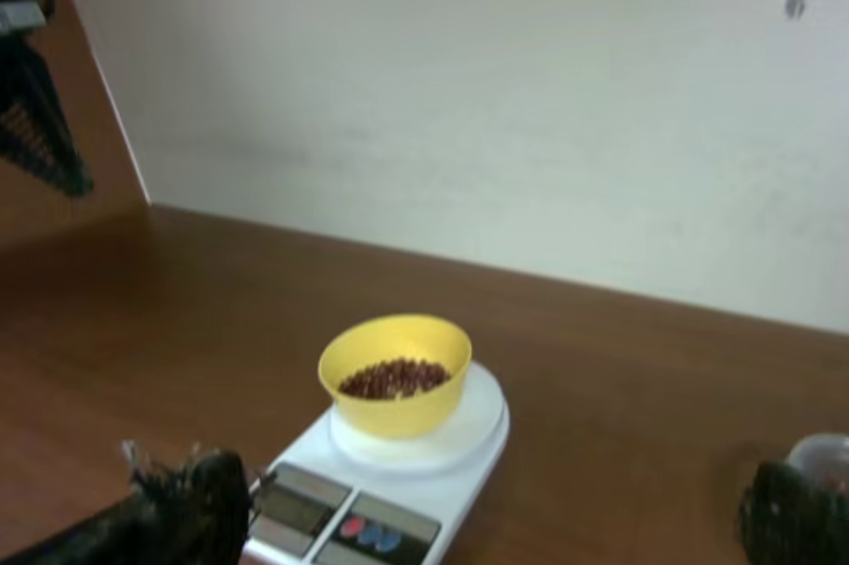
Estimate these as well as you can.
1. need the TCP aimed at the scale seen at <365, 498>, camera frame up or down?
down
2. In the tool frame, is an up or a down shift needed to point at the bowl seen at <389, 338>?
down
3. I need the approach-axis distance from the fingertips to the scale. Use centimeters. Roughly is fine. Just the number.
20
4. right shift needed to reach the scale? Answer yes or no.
no
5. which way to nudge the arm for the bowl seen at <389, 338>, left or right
left
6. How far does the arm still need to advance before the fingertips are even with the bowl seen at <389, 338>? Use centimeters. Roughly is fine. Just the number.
33
